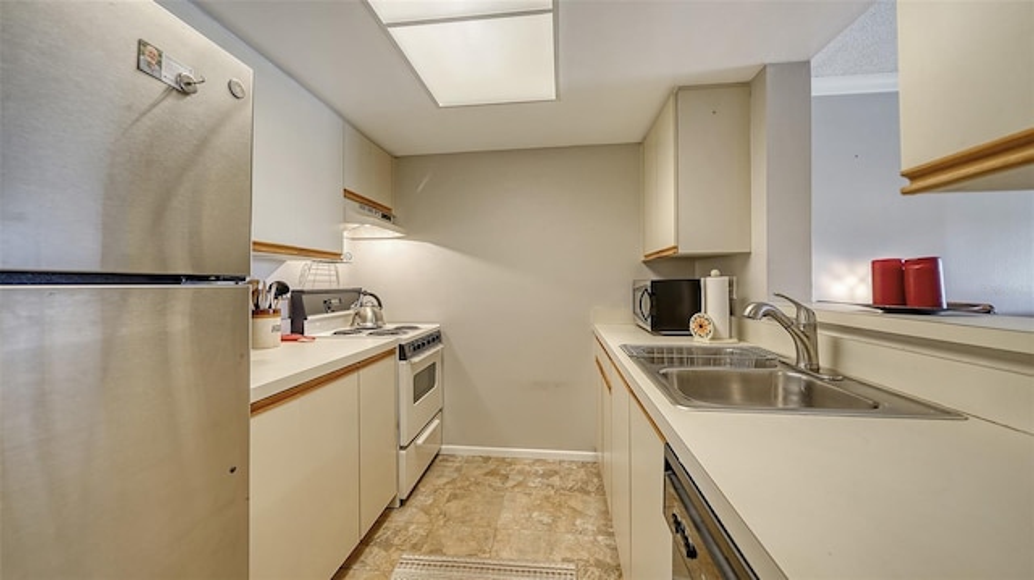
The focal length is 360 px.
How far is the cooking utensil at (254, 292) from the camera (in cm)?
165.4
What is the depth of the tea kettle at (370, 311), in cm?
239.5
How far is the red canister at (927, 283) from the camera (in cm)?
108.6
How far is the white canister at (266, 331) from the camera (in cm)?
160.3
